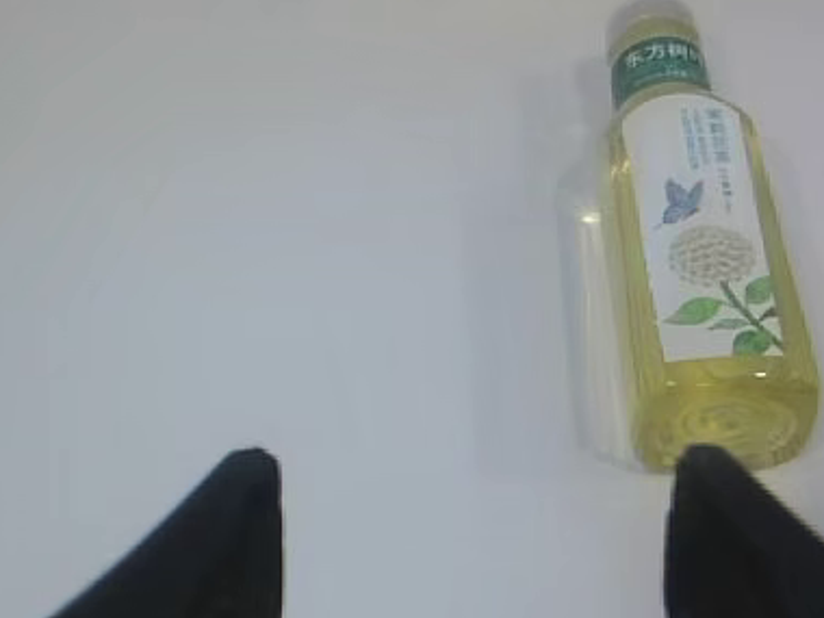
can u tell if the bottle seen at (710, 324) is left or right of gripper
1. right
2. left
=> 1
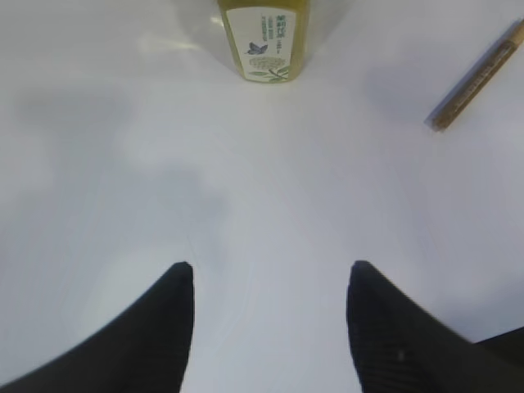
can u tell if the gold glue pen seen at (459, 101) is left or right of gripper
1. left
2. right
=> 2
